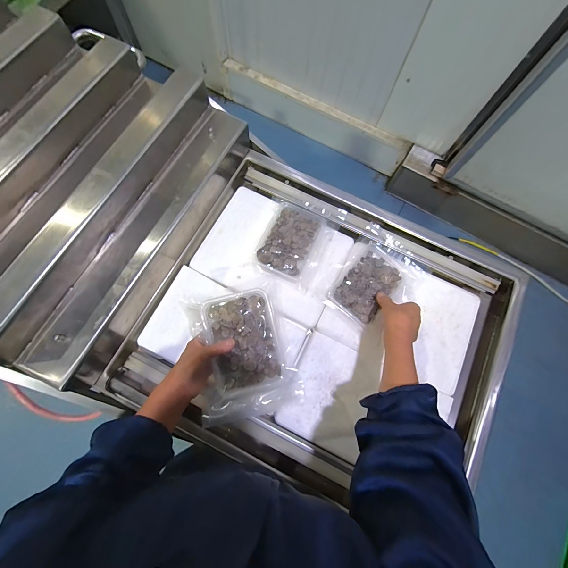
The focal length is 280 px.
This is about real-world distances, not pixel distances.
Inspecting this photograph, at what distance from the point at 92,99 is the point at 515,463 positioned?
214.8 centimetres

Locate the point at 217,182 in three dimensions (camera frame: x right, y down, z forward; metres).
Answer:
(-0.140, -0.214, 0.596)

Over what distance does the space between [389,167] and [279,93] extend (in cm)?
71.7

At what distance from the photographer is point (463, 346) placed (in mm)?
573

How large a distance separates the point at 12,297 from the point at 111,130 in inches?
15.17

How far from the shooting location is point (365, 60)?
1.196 metres

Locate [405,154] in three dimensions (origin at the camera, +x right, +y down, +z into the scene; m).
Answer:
(0.619, -0.658, 1.436)

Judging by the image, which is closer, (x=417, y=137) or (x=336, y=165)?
(x=417, y=137)

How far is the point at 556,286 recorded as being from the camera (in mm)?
1475

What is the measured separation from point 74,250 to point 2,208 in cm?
17.3

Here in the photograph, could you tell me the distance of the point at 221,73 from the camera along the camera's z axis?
5.265ft

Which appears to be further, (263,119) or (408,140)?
(263,119)

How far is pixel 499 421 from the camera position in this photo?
152.1 cm

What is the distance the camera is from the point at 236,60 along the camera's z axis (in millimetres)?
1508

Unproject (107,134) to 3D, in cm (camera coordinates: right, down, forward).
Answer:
(-36.5, -31.0, 58.6)

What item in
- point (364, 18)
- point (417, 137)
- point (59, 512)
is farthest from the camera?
point (417, 137)

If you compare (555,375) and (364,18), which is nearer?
(364,18)

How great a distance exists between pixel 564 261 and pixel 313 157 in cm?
142.7

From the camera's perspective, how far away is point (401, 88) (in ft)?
4.028

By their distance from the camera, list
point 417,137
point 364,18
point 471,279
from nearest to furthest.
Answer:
point 471,279 < point 364,18 < point 417,137

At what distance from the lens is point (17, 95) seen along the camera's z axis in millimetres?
584

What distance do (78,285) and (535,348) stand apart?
6.819ft

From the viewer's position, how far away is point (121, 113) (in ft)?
1.949
